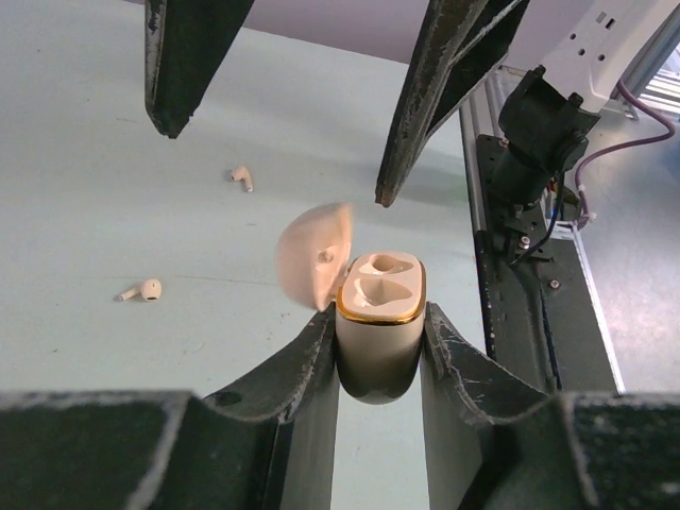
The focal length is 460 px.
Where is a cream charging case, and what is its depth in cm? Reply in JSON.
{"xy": [378, 345], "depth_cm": 11.0}
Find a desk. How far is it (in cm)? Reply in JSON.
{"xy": [64, 213], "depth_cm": 40.6}
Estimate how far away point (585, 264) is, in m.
0.512
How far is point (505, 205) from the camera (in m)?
0.527
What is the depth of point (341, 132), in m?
0.560
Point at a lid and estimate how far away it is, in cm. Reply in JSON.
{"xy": [312, 255], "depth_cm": 11.0}
